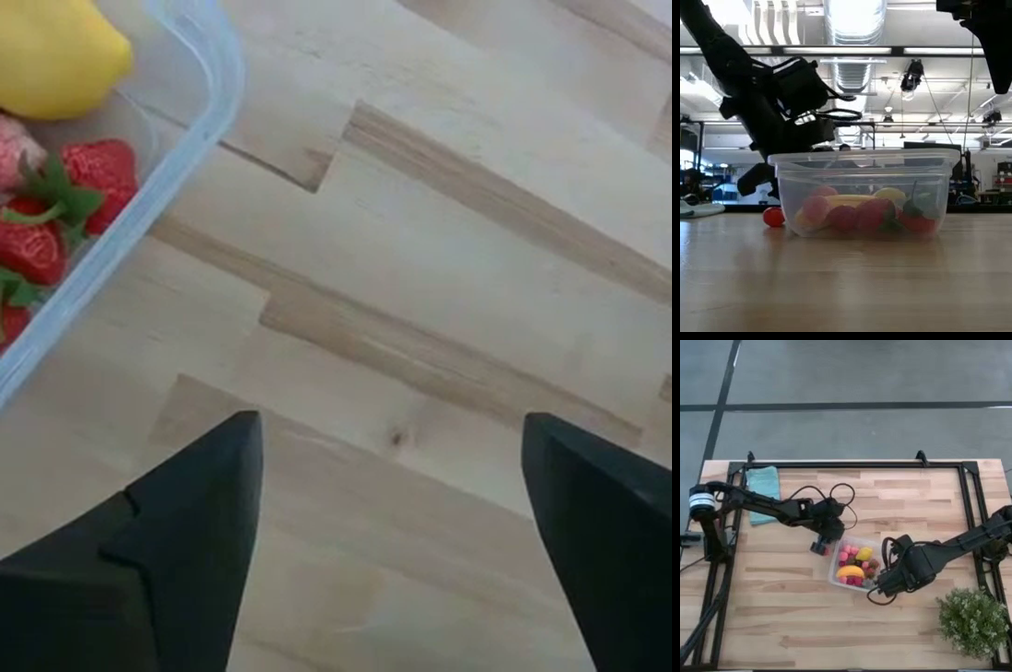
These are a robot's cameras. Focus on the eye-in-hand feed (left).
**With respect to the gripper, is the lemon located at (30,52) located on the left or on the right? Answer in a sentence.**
To bring the tool in line with the lemon located at (30,52), nudge it left.

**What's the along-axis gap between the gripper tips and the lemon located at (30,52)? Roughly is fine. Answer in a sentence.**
Depth-wise, along the approach, the lemon located at (30,52) lies in front of the fingers by 11 centimetres.

